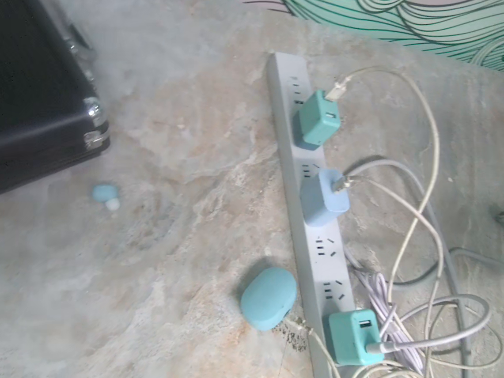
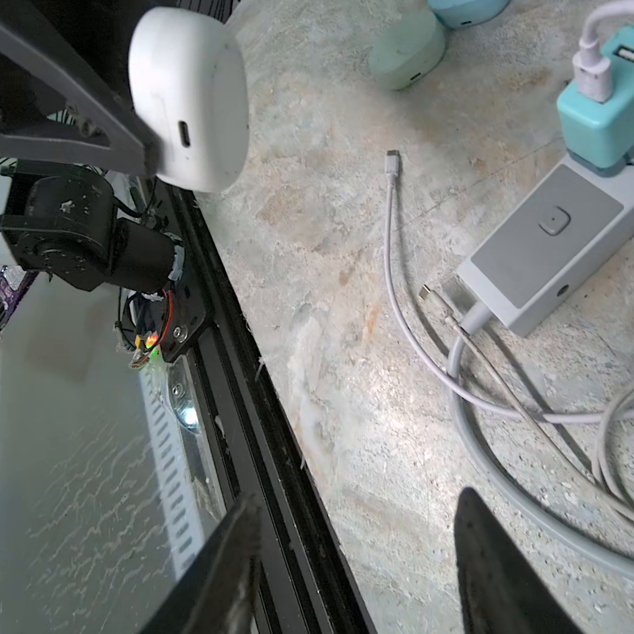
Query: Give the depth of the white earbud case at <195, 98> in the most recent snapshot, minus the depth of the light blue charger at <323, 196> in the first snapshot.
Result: -14.9 centimetres
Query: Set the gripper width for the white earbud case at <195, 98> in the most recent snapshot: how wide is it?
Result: approximately 3.8 centimetres
